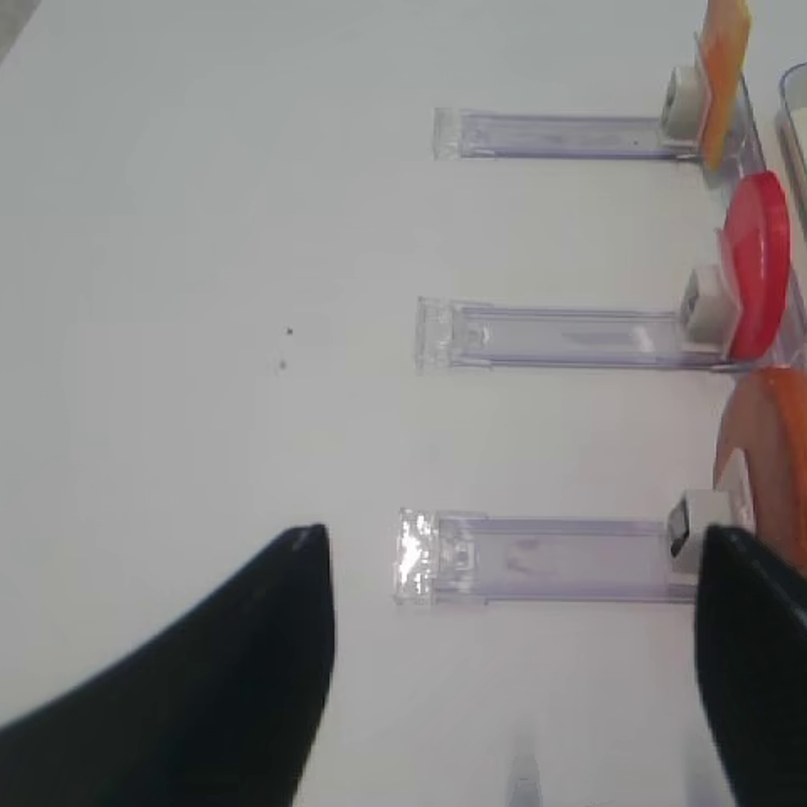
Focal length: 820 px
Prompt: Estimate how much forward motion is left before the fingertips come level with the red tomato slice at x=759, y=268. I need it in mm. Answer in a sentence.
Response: The approach depth from the fingertips to the red tomato slice at x=759, y=268 is about 199 mm.

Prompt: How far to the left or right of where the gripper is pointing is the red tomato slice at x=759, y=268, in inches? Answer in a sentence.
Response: Taken left-right from the claw, the red tomato slice at x=759, y=268 is located 3.7 in to the right.

